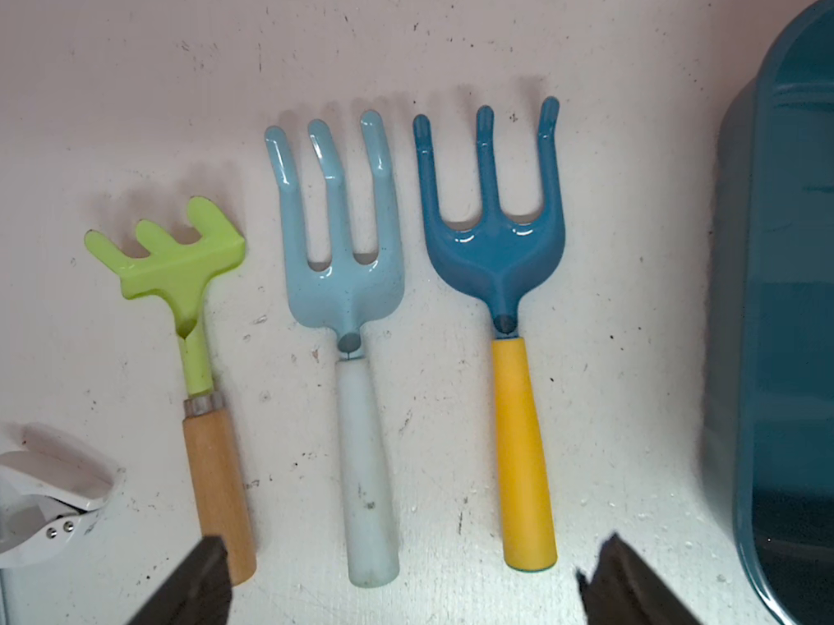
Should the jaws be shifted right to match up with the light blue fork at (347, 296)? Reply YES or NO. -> NO
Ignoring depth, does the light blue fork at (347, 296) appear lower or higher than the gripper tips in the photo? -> higher
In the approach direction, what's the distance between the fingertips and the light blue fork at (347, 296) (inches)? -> 7.3in
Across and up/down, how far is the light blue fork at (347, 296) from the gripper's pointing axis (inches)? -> left: 1.2in, down: 2.3in
